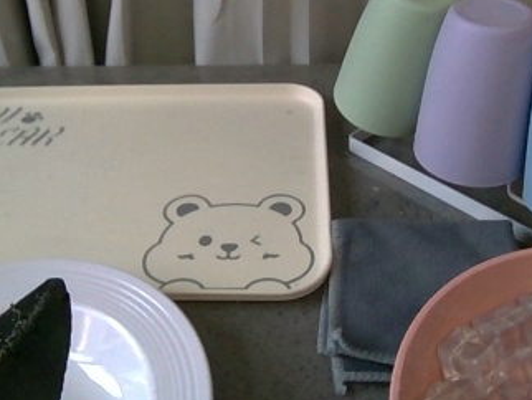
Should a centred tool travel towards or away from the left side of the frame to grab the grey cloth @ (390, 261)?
away from

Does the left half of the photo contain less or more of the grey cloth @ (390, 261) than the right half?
less

